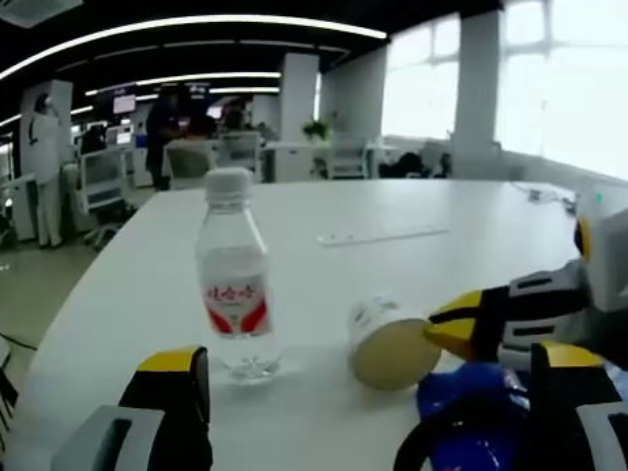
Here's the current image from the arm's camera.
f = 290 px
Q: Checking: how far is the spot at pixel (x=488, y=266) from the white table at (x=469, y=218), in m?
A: 0.29
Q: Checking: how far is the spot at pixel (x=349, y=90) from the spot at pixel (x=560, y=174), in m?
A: 4.33
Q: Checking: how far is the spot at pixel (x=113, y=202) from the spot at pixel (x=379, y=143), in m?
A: 3.08
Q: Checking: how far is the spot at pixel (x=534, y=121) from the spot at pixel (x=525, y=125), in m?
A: 0.11
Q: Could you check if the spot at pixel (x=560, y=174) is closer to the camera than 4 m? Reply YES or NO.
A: YES.
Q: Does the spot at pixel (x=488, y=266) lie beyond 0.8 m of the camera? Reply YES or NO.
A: NO.
